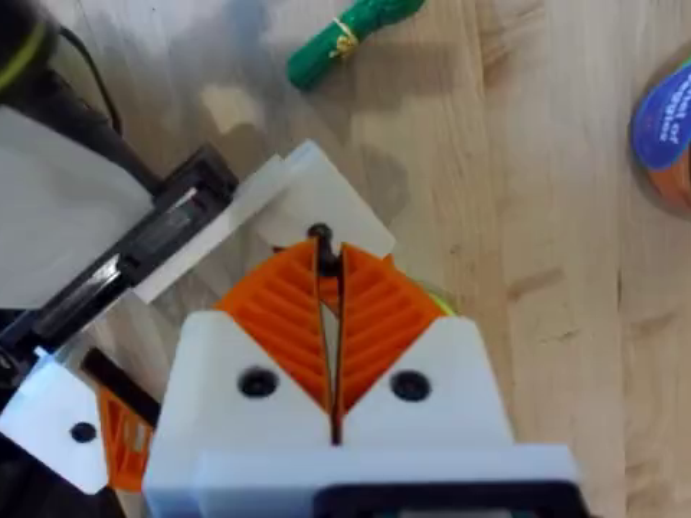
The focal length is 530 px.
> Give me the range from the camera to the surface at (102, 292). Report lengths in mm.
Approximately 189 mm
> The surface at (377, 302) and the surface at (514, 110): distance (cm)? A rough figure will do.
Approximately 29 cm
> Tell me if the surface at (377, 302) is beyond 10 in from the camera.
No
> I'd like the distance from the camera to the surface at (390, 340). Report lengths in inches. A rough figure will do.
Approximately 5 in
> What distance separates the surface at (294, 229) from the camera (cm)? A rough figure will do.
Approximately 21 cm
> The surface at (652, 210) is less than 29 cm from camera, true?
No
